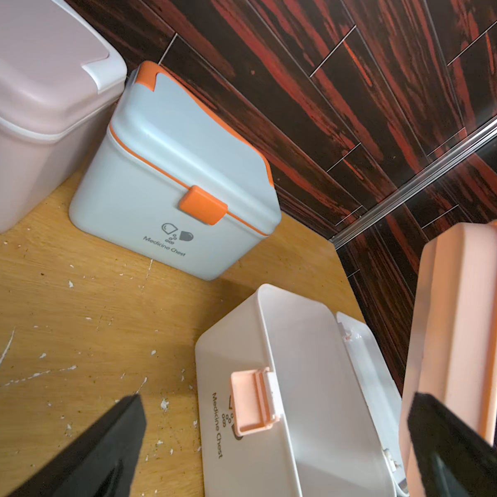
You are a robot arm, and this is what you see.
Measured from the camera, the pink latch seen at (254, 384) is 24.7 cm away.
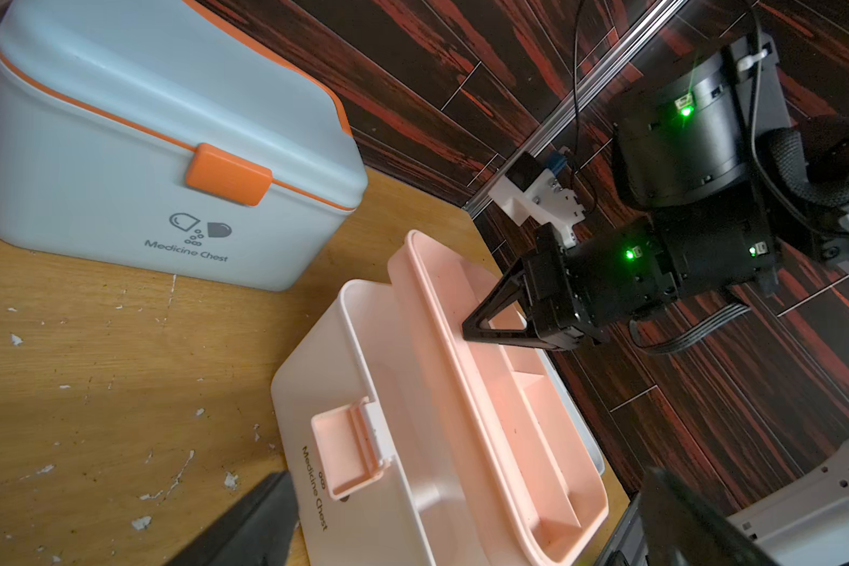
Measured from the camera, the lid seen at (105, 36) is 20.0 cm away.
